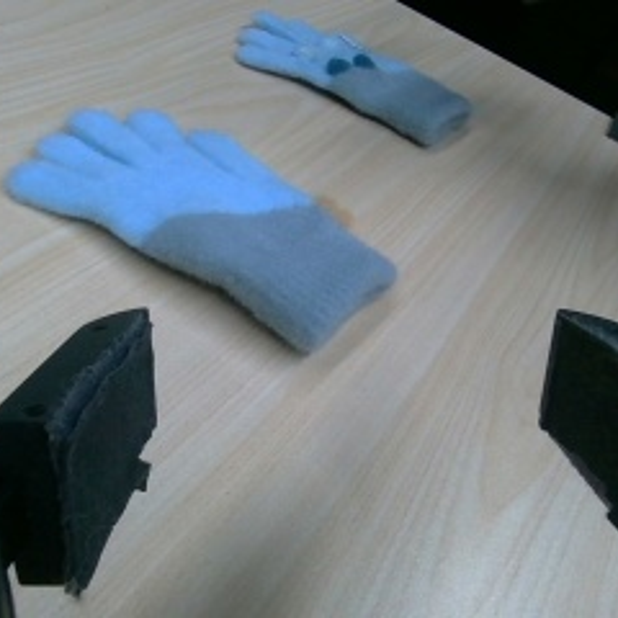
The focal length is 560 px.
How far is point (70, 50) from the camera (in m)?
0.26
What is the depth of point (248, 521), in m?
0.14
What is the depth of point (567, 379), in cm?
8.9
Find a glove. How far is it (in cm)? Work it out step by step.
Position in the image: (173, 189)
Edges: (59, 134), (370, 300)
Size in the image = sqrt((370 - 59)^2 + (300 - 134)^2) = 353 px
Physical size ≈ 13.2 cm
Depth = focal length * physical size / size in the image = 560 * 13.2 / 353 = 20.9 cm
